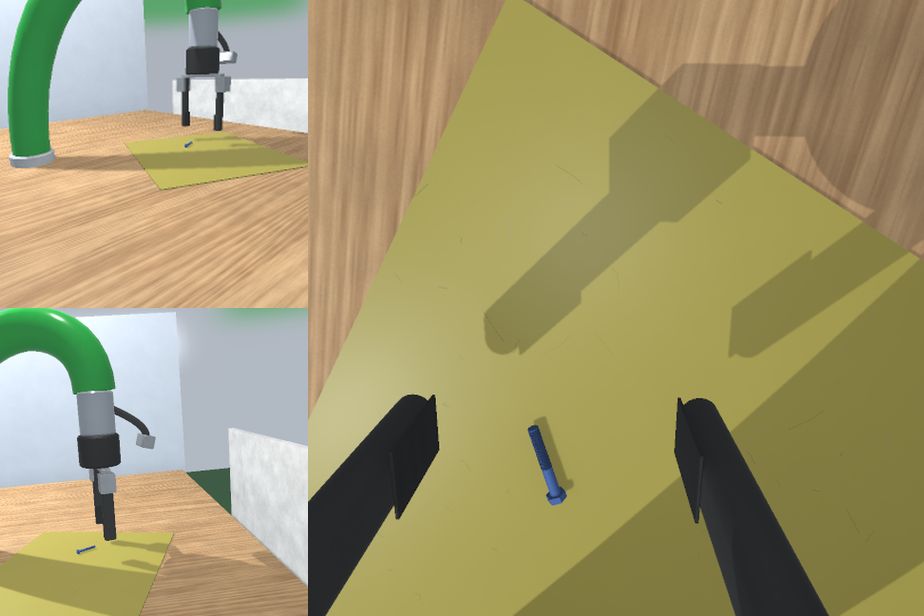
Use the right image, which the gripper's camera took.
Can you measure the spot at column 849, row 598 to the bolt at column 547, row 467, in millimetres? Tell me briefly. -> Roughly 165 mm in a straight line.
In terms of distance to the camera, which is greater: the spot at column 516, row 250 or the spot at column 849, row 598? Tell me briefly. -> The farther one is the spot at column 849, row 598.
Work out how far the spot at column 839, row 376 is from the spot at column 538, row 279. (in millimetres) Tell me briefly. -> Roughly 133 mm in a straight line.
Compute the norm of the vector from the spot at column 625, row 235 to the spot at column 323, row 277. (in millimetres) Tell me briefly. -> I'd say 122 mm.
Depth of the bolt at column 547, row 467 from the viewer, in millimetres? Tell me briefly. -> About 206 mm.
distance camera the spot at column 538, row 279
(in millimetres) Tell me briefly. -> Somewhere near 189 mm.
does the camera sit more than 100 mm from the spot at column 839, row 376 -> yes
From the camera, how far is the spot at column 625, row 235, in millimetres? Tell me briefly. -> Estimated at 185 mm.
